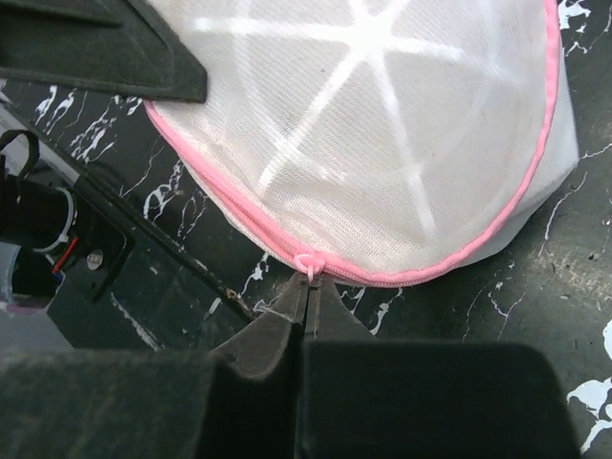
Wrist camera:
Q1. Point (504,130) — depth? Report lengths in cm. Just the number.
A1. 14.6

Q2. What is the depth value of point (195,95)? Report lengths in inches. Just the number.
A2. 5.8

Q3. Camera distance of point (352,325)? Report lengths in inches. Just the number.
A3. 3.7

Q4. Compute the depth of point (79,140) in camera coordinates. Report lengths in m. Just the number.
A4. 0.464

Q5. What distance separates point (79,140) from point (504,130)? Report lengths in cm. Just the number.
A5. 45.3

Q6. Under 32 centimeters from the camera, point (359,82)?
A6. yes

